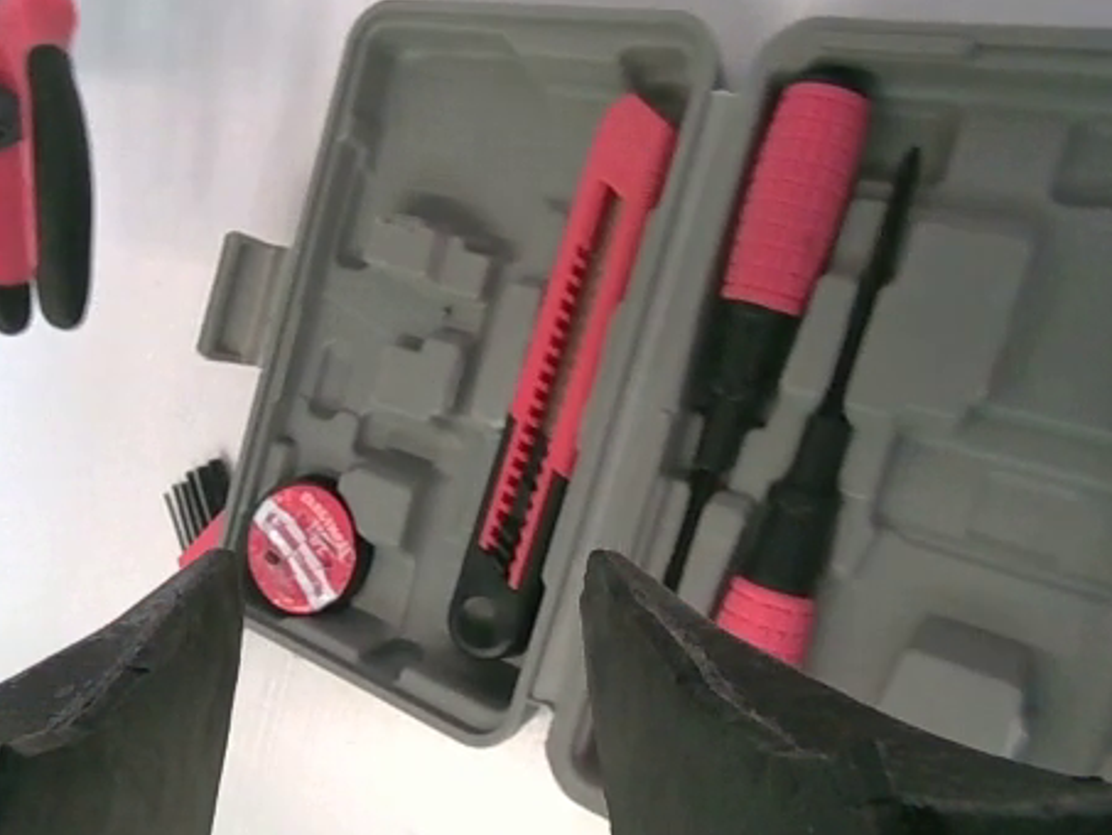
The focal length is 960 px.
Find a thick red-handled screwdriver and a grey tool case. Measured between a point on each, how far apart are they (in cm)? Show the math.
Thick red-handled screwdriver: at (811, 153), depth ~ 22.3 cm
Grey tool case: at (1012, 595), depth ~ 21.0 cm
Offset in the image plane ~ 10.9 cm
Depth offset = 22.3 - 21.0 = 1.3 cm
Distance = sqrt(offset in the image plane**2 + depth offset**2) = sqrt(10.9**2 + 1.3**2) = 11.0 cm
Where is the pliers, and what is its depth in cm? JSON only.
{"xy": [30, 190], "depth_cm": 28.2}
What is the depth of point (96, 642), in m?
0.10
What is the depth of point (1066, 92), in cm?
20.5
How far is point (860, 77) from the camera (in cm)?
22.5
